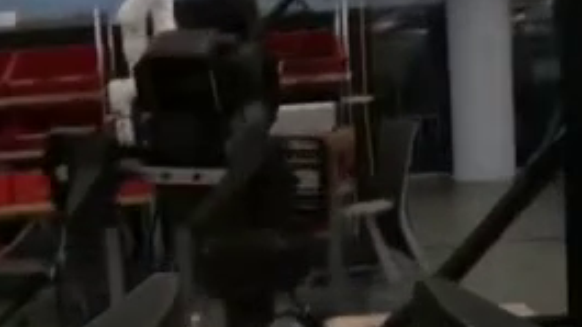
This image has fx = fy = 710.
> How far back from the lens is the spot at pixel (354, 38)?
about 4.70 m
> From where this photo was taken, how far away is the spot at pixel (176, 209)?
about 0.45 m
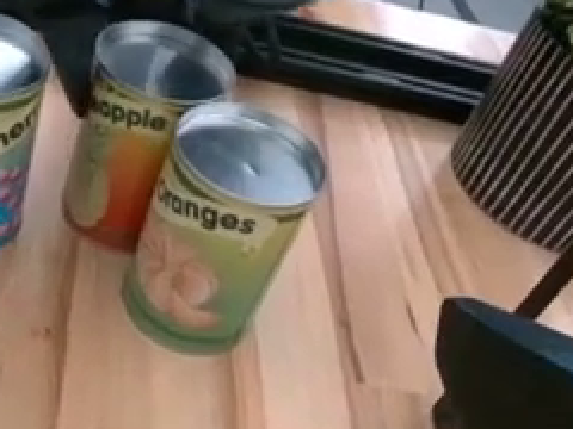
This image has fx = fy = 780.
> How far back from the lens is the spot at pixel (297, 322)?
about 0.41 m
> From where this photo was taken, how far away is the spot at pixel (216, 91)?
about 0.35 m
